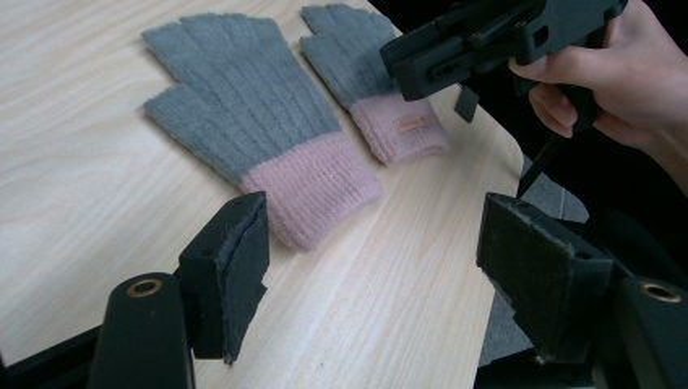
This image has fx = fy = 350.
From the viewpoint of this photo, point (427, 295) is 9 inches away.
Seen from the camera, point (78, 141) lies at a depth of 7 inches.
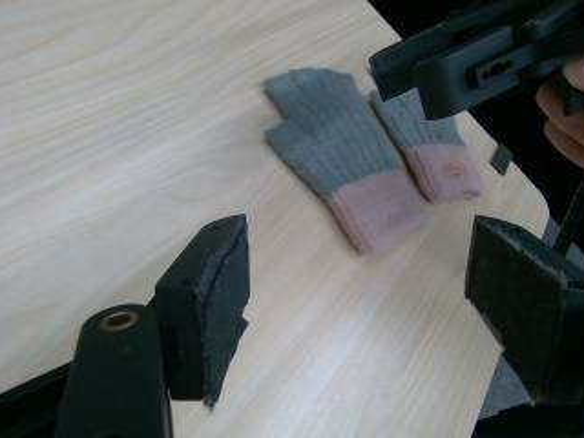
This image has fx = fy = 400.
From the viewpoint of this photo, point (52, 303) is 8 inches away.
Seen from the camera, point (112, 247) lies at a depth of 9 inches.
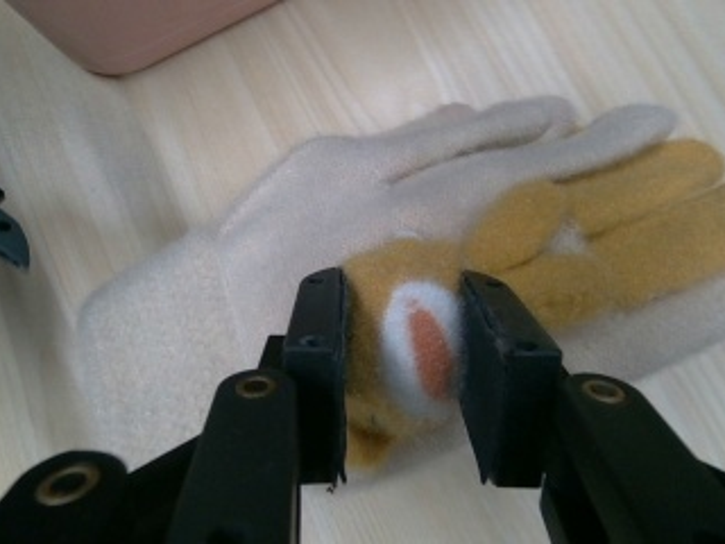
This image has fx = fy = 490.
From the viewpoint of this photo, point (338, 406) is 3 inches away.
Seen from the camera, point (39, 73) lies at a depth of 8 inches.
